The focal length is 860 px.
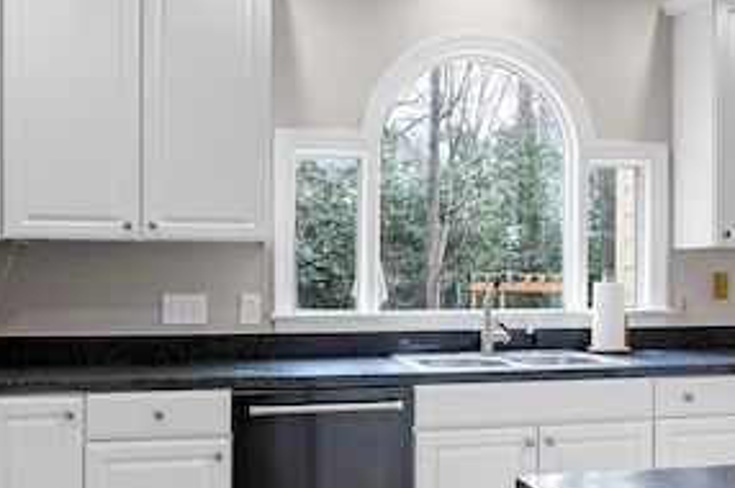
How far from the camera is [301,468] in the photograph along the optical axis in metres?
2.80

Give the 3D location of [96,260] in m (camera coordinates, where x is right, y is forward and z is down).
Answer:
(-1.03, 3.31, 0.07)

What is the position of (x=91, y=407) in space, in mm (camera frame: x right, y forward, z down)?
(-866, 2705, 517)

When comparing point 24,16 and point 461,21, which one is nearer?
point 24,16

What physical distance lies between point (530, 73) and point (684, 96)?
70 centimetres

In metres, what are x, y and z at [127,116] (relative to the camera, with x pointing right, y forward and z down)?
(-0.83, 3.03, -0.43)

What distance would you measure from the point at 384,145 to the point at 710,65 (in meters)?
1.41

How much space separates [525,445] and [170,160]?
5.26 feet

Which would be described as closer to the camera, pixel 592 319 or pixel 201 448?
pixel 201 448

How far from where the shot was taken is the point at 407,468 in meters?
2.88

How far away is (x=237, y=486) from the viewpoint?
276 cm

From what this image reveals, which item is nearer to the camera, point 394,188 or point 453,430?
point 453,430

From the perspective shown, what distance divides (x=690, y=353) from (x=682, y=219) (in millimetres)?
609

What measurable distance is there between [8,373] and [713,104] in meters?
2.93

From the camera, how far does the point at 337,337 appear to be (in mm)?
3456

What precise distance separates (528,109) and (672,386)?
4.61 feet

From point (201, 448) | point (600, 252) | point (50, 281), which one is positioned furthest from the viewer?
point (600, 252)

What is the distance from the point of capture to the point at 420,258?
3698 millimetres

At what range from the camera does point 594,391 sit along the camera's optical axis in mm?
3044

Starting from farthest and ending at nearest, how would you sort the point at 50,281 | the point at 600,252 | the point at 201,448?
1. the point at 600,252
2. the point at 50,281
3. the point at 201,448

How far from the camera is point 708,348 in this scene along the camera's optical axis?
3806 millimetres

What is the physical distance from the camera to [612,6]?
152 inches

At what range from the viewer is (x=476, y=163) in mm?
3798
